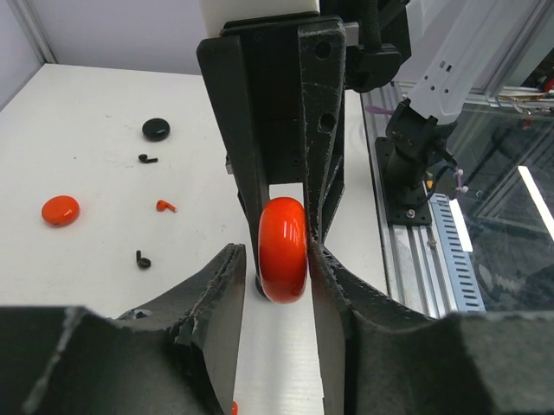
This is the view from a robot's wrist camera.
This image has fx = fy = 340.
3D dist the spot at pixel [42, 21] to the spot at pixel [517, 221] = 1005 mm
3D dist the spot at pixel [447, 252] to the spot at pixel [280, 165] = 395 mm
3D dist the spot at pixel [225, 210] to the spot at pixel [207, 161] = 114 mm
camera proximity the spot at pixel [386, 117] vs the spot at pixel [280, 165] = the spot at pixel [280, 165]
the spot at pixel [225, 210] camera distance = 528 mm
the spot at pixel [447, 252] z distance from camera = 505 mm
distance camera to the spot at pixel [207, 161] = 590 mm
